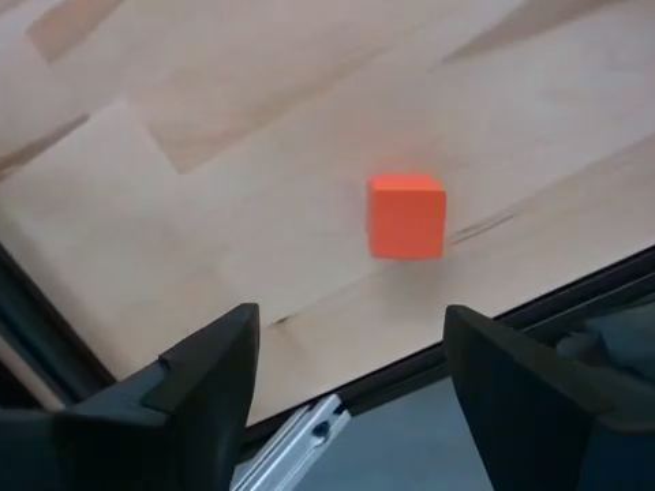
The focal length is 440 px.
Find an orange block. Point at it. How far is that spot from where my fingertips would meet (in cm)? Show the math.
Where the fingertips would meet: at (361, 327), depth ≈ 11.0 cm
Orange block: at (405, 197), depth ≈ 17.9 cm
Ahead = object depth - fingertip depth = 17.9 - 11.0 = 6.9 cm
Right of the fingertips ≈ 2.5 cm
Down from the fingertips ≈ -4.0 cm
Total distance = sqrt(ahead^2 + right^2 + down^2) = sqrt(6.9^2 + 2.5^2 + (-4.0)^2) = 8.4 cm
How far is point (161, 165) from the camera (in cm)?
21.1
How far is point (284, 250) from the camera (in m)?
0.222
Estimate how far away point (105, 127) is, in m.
0.206
